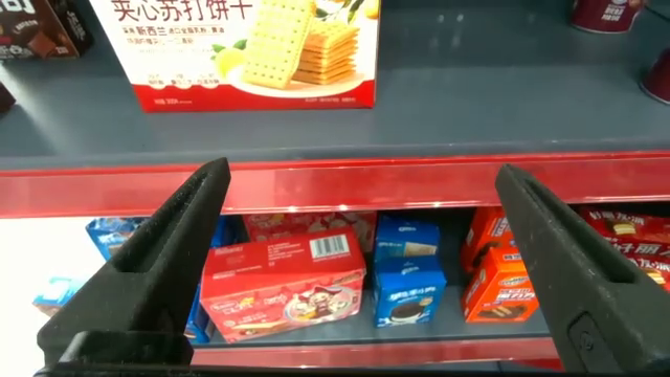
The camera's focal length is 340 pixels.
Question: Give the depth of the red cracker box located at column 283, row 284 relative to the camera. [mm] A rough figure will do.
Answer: Approximately 474 mm.

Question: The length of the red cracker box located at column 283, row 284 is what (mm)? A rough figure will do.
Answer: That's around 228 mm.

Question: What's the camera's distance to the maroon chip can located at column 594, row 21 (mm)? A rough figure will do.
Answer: That's 392 mm.

